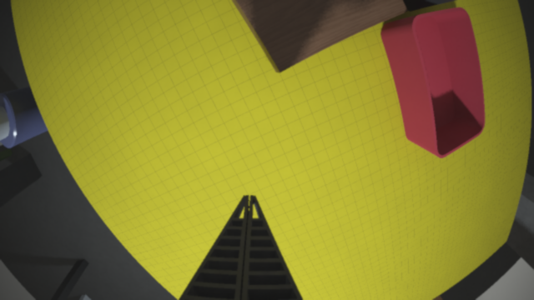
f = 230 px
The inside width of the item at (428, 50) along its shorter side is 9 cm.
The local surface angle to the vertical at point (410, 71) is 0 deg.
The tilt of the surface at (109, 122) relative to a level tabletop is 0 deg.
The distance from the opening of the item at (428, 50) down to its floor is 5 cm.
